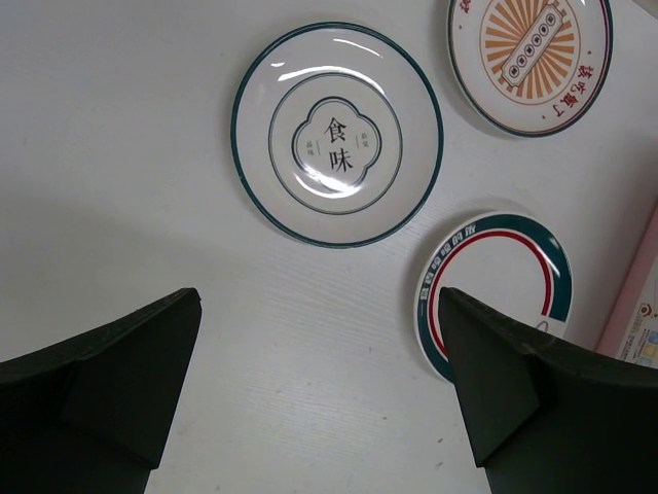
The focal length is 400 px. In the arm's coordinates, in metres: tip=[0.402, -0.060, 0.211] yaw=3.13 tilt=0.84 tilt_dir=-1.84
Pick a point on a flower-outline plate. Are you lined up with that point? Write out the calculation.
Flower-outline plate: at (338, 134)
Where the gripper would land, going straight down: (261, 253)
Error right in the image: about 0.066 m
Error up in the image: about 0.100 m
Image right, in the arm's axes = (cos(yaw), sin(yaw)) = (cos(3.13), sin(3.13)) = (-1.000, 0.012)
Image up, in the arm's axes = (-sin(yaw), cos(yaw)) = (-0.012, -1.000)
Move = error right * image right + error up * image up = 0.066 * (-1.000, 0.012) + 0.100 * (-0.012, -1.000) = (-0.067, -0.099) m
Target = tip + move = (0.402, -0.060) + (-0.067, -0.099) = (0.335, -0.159) m
Distance to move = sqrt((-0.067)^2 + (-0.099)^2) = 0.120 m
Lined up (within 0.02 m)? 0.120 >= 0.02, so no
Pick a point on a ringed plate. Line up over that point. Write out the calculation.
Ringed plate: at (483, 279)
Where the gripper would land, going straight down: (261, 253)
Error right in the image: about 0.216 m
Error up in the image: about -0.032 m
Image right, in the arm's axes = (cos(yaw), sin(yaw)) = (cos(3.13), sin(3.13)) = (-1.000, 0.012)
Image up, in the arm's axes = (-sin(yaw), cos(yaw)) = (-0.012, -1.000)
Move = error right * image right + error up * image up = 0.216 * (-1.000, 0.012) + (-0.032) * (-0.012, -1.000) = (-0.216, 0.035) m
Target = tip + move = (0.402, -0.060) + (-0.216, 0.035) = (0.186, -0.025) m
Distance to move = sqrt((-0.216)^2 + 0.035^2) = 0.219 m
Lined up before moving (within 0.02 m)? 0.219 >= 0.02, so no
